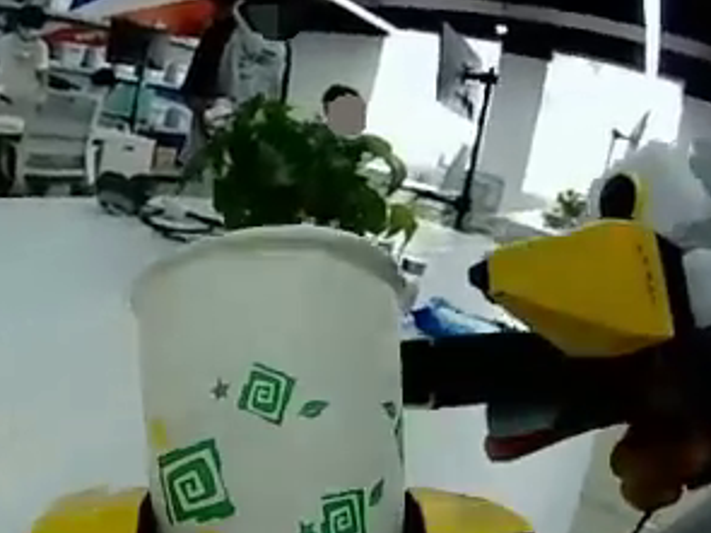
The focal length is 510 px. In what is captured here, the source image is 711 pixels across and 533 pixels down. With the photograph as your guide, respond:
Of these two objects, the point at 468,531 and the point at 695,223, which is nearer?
the point at 468,531

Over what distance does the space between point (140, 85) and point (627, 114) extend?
4893 millimetres

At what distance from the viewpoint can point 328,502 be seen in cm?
8.2

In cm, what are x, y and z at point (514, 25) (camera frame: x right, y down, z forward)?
(197.7, -279.7, 536.9)

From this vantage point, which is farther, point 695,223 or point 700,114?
point 700,114

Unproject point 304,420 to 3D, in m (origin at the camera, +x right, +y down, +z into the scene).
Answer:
(-0.008, 0.026, 0.085)

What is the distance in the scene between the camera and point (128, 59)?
350.1 centimetres

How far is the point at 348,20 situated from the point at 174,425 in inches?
261.74

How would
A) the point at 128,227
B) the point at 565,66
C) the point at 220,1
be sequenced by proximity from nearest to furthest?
the point at 128,227 < the point at 565,66 < the point at 220,1

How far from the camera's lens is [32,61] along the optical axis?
10.362 ft

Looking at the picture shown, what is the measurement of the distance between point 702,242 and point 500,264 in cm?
11.7

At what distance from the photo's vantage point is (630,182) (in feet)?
0.643

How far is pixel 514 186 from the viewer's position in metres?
5.600

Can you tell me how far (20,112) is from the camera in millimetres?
2841

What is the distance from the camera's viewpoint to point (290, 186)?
0.757 metres

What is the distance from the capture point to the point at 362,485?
0.285 ft

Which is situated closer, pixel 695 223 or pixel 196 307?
pixel 196 307

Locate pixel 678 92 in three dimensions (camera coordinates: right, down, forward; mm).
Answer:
(3614, -1811, 4528)

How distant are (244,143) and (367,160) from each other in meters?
0.205

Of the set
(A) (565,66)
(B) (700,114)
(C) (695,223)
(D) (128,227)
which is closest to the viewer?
(C) (695,223)

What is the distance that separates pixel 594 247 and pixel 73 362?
493 millimetres

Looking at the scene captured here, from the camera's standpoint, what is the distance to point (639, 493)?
0.165 metres

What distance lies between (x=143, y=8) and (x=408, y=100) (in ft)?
11.234
